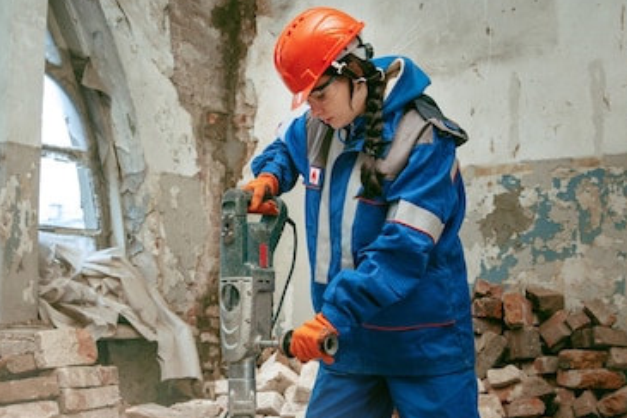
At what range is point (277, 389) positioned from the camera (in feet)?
14.0

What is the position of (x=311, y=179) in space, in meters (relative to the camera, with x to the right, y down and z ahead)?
(-0.01, -0.09, 2.52)

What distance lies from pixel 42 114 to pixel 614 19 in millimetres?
3161

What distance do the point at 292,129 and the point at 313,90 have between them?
374 millimetres

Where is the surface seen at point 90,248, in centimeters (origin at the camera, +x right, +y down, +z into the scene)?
(-143, 25, 500)

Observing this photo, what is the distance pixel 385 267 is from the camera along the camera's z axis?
2166 mm

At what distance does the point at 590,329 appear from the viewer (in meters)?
4.27

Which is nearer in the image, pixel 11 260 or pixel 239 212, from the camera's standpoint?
pixel 239 212

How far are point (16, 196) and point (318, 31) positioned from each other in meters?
2.48

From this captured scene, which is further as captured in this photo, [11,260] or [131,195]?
[131,195]

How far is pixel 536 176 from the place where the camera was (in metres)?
4.65

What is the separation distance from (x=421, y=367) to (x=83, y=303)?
105 inches

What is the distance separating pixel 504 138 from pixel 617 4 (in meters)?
0.90

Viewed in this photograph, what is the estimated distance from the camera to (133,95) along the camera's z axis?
495 centimetres

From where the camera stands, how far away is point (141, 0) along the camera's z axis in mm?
5096

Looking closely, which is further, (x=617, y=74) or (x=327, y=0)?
(x=327, y=0)

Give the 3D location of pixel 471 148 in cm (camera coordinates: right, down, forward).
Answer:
(92, -35, 486)

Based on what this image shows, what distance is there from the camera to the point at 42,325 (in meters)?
4.16

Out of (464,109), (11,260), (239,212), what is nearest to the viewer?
(239,212)

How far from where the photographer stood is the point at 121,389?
15.1 feet

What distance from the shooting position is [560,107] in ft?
15.2

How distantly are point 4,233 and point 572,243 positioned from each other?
308cm

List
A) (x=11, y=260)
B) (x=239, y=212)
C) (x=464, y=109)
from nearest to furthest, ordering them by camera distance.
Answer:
(x=239, y=212), (x=11, y=260), (x=464, y=109)
